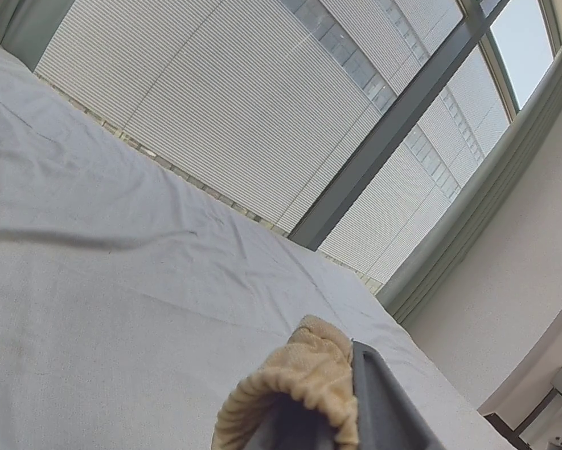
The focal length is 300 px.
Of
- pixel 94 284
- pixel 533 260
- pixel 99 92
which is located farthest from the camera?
pixel 533 260

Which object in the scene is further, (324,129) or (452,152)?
(452,152)

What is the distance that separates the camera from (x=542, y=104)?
4.828 ft

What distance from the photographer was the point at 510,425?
1.60 metres

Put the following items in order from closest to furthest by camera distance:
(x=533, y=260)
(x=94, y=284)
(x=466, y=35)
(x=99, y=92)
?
1. (x=94, y=284)
2. (x=99, y=92)
3. (x=466, y=35)
4. (x=533, y=260)

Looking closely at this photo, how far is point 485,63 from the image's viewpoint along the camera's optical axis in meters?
1.39

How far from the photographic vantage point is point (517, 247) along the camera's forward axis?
1.58 metres

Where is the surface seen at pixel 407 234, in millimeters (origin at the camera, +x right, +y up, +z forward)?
(797, -68, 1765)

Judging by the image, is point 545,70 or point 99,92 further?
point 545,70

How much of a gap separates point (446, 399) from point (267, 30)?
1.51 meters

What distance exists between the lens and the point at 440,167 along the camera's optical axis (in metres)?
1.61

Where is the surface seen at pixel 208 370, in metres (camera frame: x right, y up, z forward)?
(-0.110, -0.210, 0.413)

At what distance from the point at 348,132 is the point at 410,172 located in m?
0.46

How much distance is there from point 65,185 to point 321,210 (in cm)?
114.7

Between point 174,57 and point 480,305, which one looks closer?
point 174,57

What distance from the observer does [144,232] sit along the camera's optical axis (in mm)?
597

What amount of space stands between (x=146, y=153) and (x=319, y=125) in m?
0.78

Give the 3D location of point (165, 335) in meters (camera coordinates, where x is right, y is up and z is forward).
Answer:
(-0.170, -0.161, 0.416)

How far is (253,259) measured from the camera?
2.887 ft

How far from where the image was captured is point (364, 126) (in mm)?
1419

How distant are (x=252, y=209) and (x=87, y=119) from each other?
2.633ft

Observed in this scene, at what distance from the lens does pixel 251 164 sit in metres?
1.32

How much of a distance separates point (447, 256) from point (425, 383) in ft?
3.85
